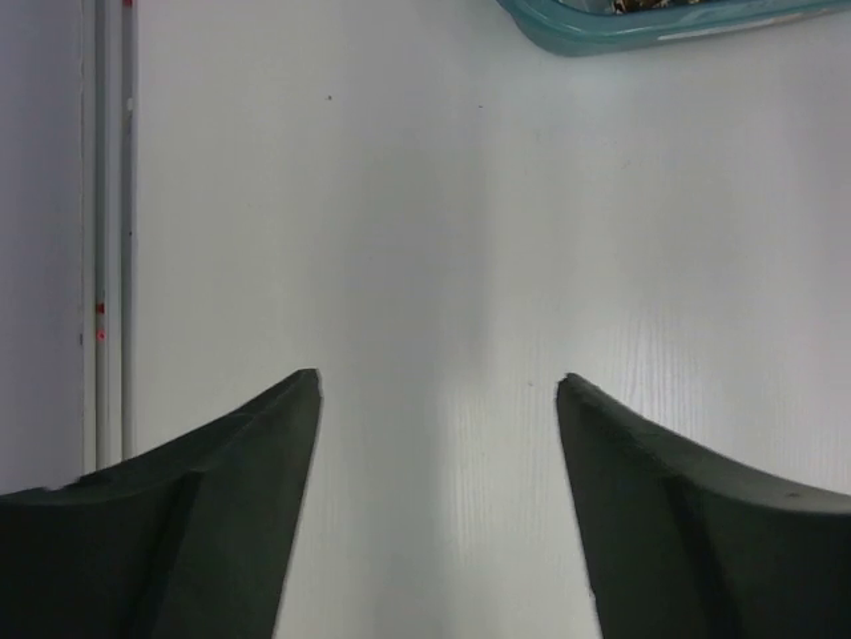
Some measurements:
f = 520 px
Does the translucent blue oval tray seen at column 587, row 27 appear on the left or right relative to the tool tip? right
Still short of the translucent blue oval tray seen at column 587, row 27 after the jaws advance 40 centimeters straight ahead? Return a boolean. false
